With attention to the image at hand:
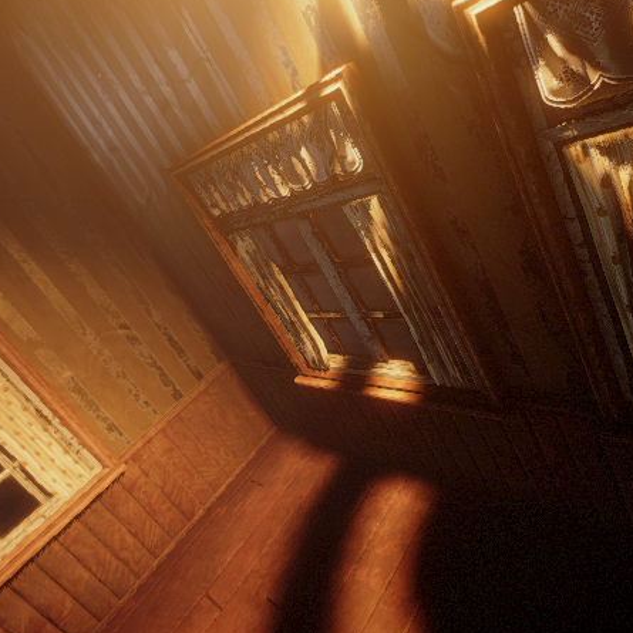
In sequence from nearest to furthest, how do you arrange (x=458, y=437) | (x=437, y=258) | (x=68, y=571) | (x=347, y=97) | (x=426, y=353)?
(x=347, y=97) < (x=437, y=258) < (x=426, y=353) < (x=458, y=437) < (x=68, y=571)

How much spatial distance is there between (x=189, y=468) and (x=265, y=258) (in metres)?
2.15

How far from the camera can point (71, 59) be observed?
274 centimetres

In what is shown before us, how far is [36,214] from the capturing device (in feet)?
10.9

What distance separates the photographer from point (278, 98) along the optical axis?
187 cm

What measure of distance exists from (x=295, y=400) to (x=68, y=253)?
1990 millimetres

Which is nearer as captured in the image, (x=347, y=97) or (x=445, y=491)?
(x=347, y=97)

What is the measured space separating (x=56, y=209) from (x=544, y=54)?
11.0 ft

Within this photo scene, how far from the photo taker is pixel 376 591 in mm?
2707

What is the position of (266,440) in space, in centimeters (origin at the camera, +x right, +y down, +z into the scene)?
(-43, 111, 445)

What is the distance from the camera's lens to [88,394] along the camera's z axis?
11.7 feet

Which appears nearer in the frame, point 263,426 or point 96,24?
point 96,24

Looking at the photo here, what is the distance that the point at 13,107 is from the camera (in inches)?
126

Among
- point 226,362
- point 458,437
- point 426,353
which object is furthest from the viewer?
point 226,362

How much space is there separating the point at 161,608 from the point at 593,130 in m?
3.86

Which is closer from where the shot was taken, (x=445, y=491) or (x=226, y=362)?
(x=445, y=491)

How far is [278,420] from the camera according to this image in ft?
14.3

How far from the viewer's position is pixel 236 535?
3668 mm

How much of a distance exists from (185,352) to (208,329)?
265 millimetres

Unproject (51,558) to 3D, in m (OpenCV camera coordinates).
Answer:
(-1.72, 1.56, 3.44)

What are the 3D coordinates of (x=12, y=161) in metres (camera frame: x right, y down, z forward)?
(-2.04, -1.07, 3.21)

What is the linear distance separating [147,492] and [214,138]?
109 inches

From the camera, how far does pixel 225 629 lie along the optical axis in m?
3.07
